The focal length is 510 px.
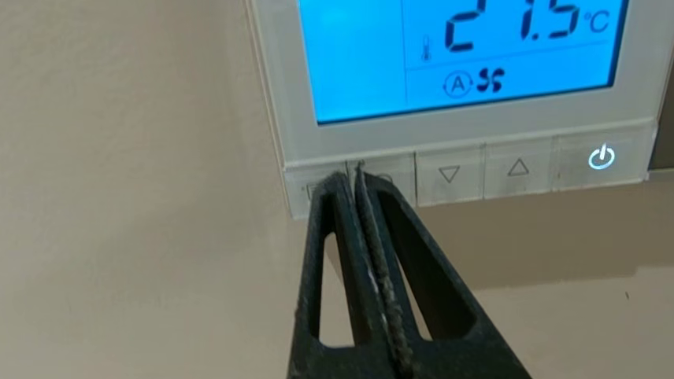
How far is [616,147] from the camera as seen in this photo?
11.5 cm

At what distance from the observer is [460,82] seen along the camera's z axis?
0.355ft

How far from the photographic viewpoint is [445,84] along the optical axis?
108 millimetres

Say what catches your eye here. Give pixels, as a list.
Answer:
- buttons (475,166)

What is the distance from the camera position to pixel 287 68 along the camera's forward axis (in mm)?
106
